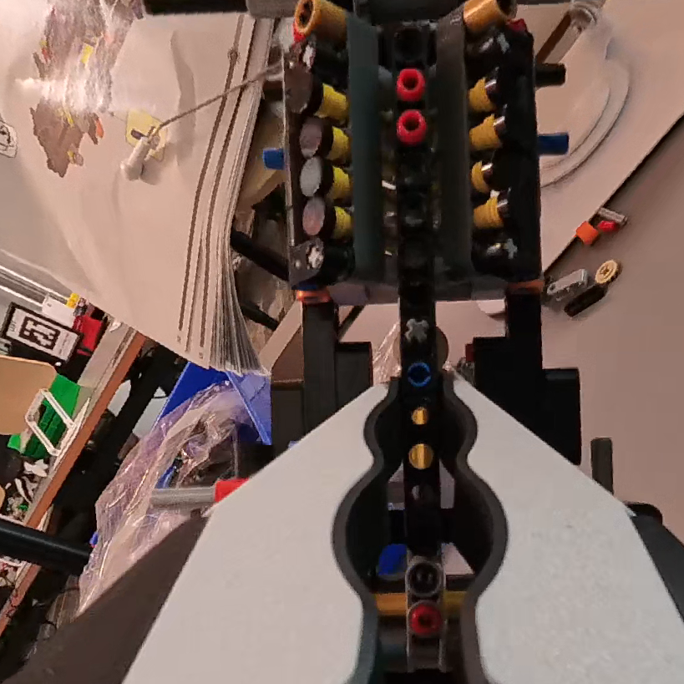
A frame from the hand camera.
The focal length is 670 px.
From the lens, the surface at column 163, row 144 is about 14.0 inches away.
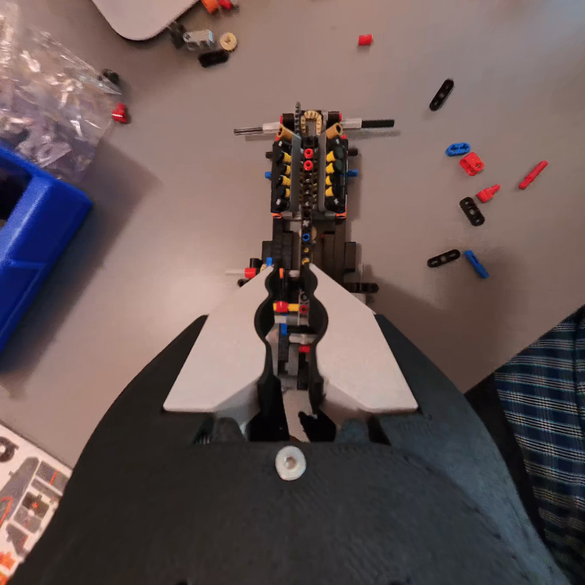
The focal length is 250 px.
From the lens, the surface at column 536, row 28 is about 7.3 inches away.
